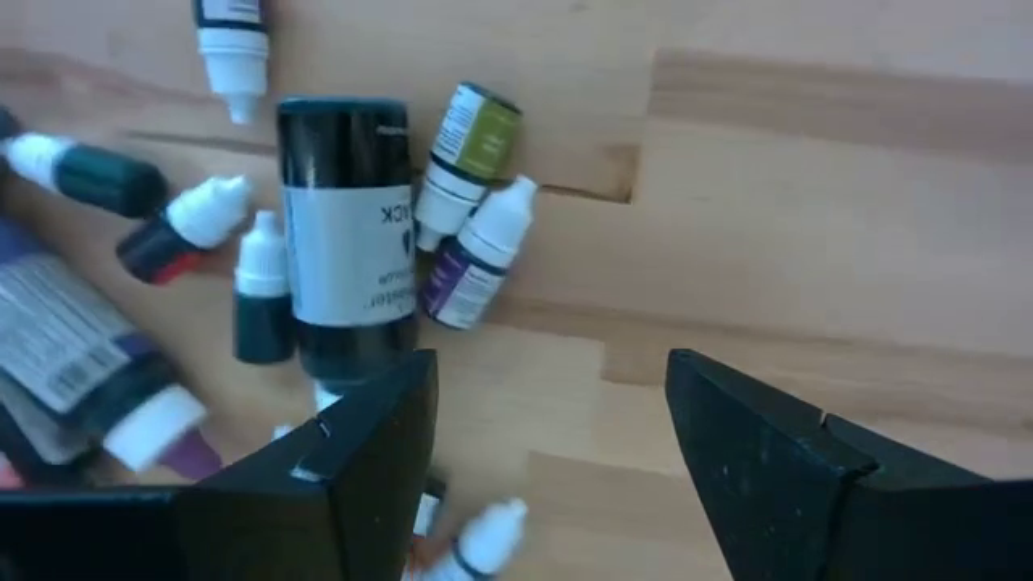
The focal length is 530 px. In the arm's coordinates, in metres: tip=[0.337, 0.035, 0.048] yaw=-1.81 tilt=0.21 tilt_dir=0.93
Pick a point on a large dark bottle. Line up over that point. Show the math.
Large dark bottle: pixel (346, 234)
Going straight down, the gripper lands at: (584, 299)
Offset right in the image ≈ -0.060 m
Offset up in the image ≈ 0.024 m
Image right, in the arm's axes = (cos(yaw), sin(yaw)) = (cos(-1.81), sin(-1.81)) = (-0.237, -0.972)
Image up, in the arm's axes = (-sin(yaw), cos(yaw)) = (0.972, -0.237)
Move = offset right × image right + offset up × image up = -0.060 × (-0.237, -0.972) + 0.024 × (0.972, -0.237) = (0.038, 0.053) m
Target = tip + move = (0.337, 0.035) + (0.038, 0.053) = (0.375, 0.088) m
Length of the move = √(0.038² + 0.053²) = 0.065 m
Lined up before moving (within 0.02 m)? 0.065 ≥ 0.02, so no
